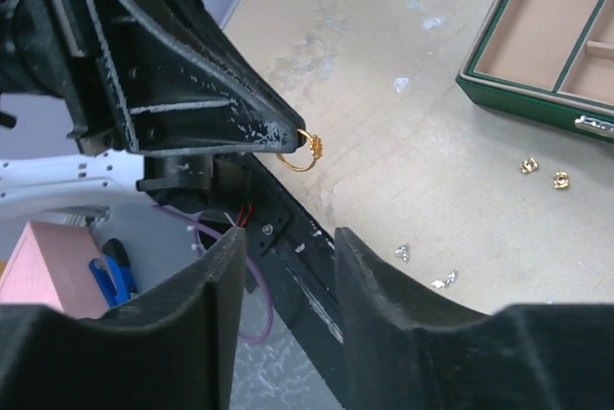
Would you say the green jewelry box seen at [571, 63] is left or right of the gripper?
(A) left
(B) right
B
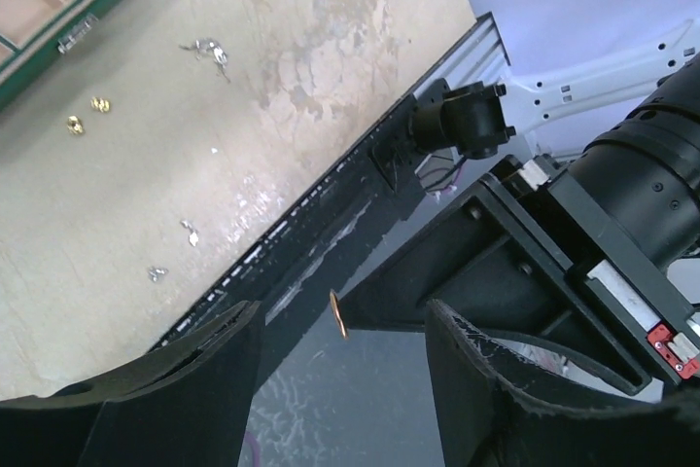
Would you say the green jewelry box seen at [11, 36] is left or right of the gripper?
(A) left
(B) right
A
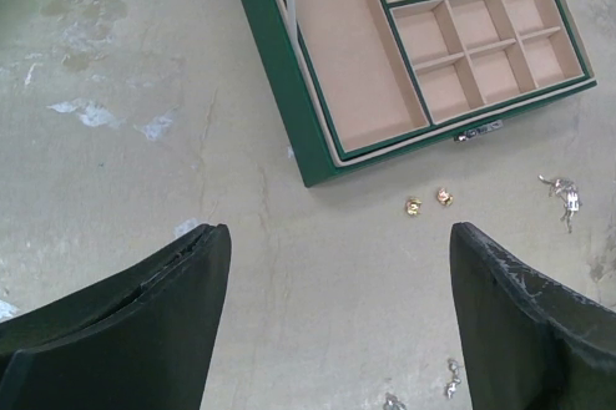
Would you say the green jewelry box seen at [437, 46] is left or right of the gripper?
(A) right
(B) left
A
